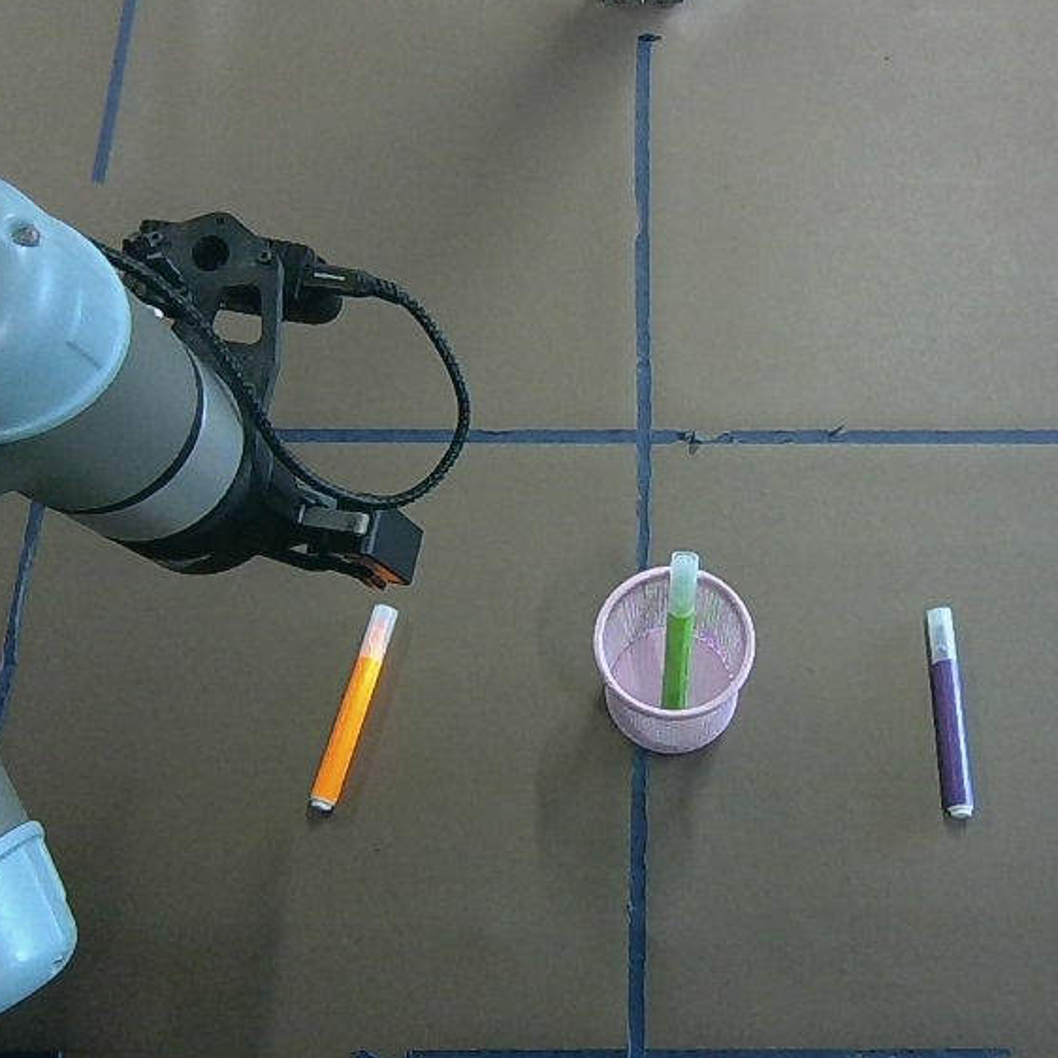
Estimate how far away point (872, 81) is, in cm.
101.1
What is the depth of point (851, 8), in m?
1.032
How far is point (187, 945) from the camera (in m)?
0.774
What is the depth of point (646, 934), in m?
0.783
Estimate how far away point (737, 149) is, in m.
0.984
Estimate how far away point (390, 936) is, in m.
0.779
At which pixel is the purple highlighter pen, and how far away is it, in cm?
(942, 624), 85.2 cm
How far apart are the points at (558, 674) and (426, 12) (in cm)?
55.3
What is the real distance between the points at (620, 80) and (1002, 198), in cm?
30.3
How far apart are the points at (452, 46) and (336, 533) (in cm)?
59.9
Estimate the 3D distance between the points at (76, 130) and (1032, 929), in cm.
87.9
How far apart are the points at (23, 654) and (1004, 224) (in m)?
0.734
